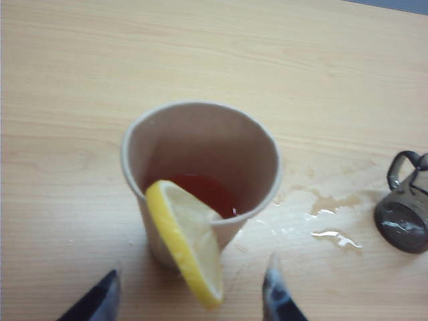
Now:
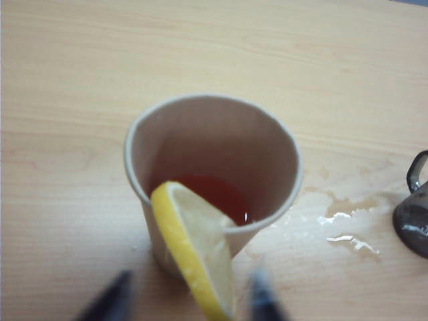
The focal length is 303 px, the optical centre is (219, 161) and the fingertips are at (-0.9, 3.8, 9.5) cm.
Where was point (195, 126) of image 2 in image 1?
[186, 130]
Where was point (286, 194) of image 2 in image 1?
[268, 191]
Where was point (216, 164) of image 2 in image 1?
[206, 165]
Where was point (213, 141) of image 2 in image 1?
[202, 144]
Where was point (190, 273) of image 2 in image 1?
[180, 257]
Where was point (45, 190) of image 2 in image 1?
[45, 190]
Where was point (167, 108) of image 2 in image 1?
[160, 114]
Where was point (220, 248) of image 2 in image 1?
[207, 237]
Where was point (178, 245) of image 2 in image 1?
[170, 234]
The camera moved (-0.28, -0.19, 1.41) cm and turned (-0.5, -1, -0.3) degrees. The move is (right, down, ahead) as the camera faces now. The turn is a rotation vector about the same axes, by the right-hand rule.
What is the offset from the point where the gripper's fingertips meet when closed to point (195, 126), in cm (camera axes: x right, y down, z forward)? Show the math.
In image 1: (186, 130)
Lens distortion: small
Corrected for the turn = (186, 130) rotated by (0.5, 1, 0.3) degrees = (191, 127)
Shift in x = 191 - 195 = -4 px, too small to triangulate
Estimated depth ≈ 15.9 cm
Right of the camera = (x - centre x) * depth / focal length = (195 - 219) * 15.9 / 303 = -1.3 cm
Down from the camera = (y - centre y) * depth / focal length = (126 - 161) * 15.9 / 303 = -1.8 cm
From the fingertips = (right, down, depth) - fingertips = (-1.3, -1.8, 15.9) - (-0.9, 3.8, 9.5) = (-0.4, -5.6, 6.4) cm
Between the fingers? no
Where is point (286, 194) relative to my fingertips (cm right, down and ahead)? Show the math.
In image 1: (268, 191)
Lens distortion: small
Corrected for the turn = (268, 191) rotated by (0.5, 1, 0.3) degrees = (273, 189)
Shift in x = 273 - 286 = -13 px
Pixels from centre = 273 - 219 = 54 px
Depth = (focal length * move right - pixels from centre * move ahead) / shift = (303 * (-0.28) - 54 * 1.41) / (-13) = (-84.84 - 76.14) / (-13) = -160.98 / (-13) = 12.4 cm
Right of the camera = (x - centre x) * depth / focal length = (286 - 219) * 12.4 / 303 = 2.7 cm
Down from the camera = (y - centre y) * depth / focal length = (194 - 161) * 12.4 / 303 = 1.4 cm
From the fingertips = (right, down, depth) - fingertips = (2.7, 1.4, 12.4) - (-0.9, 3.8, 9.5) = (3.6, -2.4, 2.9) cm
Between the fingers? no
